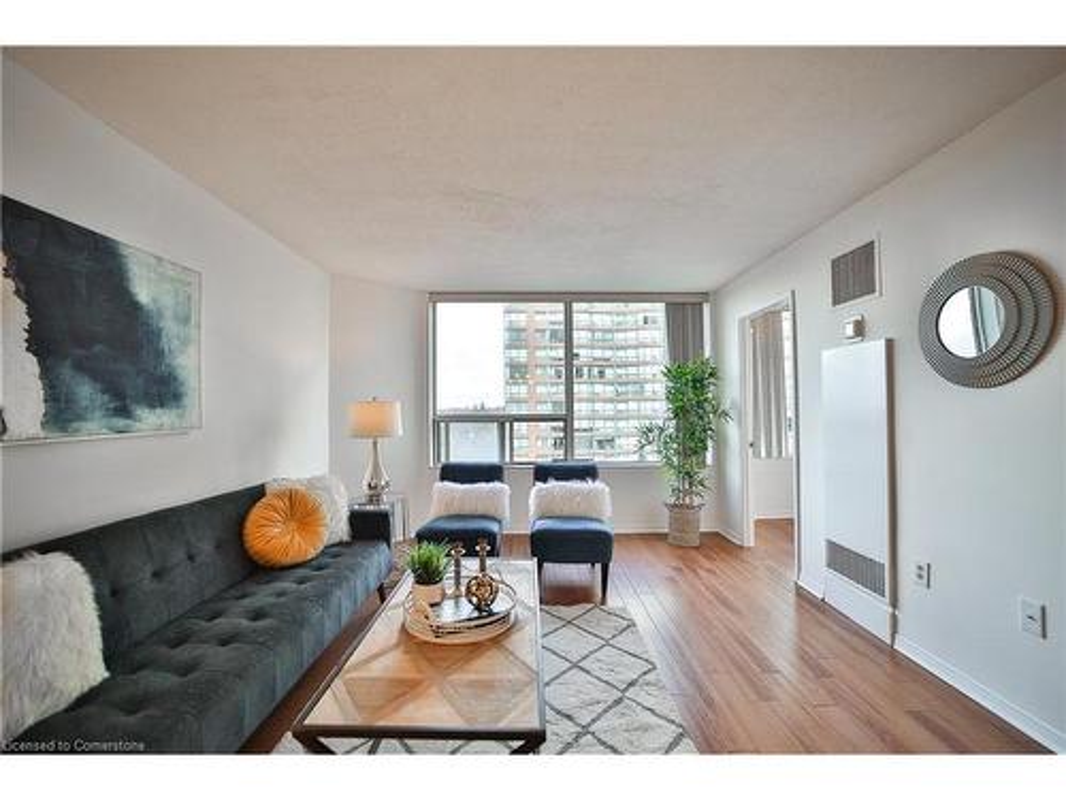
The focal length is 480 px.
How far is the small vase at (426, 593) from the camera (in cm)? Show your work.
Edges: (411, 593), (445, 593)
Physical span ≈ 14.1 cm
Span in pixels = 445 - 411 = 34 px
Distance from the camera = focal length × physical span / span in pixels = 480 × 14.1 / 34 = 199.1 cm
